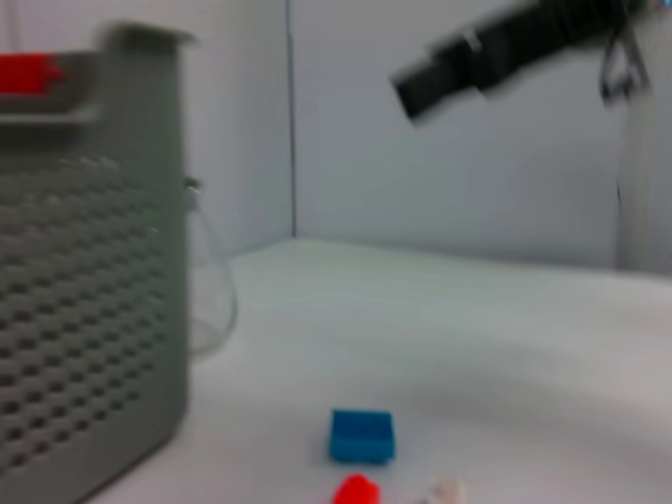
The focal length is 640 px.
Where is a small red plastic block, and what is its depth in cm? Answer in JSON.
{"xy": [26, 74], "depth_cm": 38.1}
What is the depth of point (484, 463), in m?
0.310
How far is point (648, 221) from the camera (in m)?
0.704
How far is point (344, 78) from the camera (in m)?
0.797
